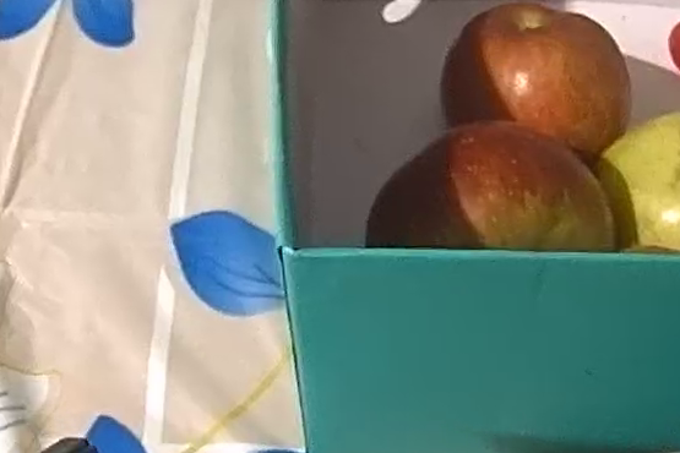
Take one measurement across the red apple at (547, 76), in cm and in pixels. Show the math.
True size ≈ 6.0 cm
Endpoints: (450, 52), (629, 97)
Size in pixels = √((629 − 450)² + (97 − 52)²) = 185 px
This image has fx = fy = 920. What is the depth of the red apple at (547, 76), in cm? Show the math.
Depth = focal length × true size ÷ size in pixels = 920 × 6.0 ÷ 185 = 29.8 cm
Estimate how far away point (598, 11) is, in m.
0.376
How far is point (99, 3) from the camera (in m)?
0.372
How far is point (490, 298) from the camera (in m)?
0.181
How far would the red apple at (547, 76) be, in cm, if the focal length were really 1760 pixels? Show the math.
Depth = focal length × true size ÷ size in pixels = 1760 × 6.0 ÷ 185 = 57.1 cm
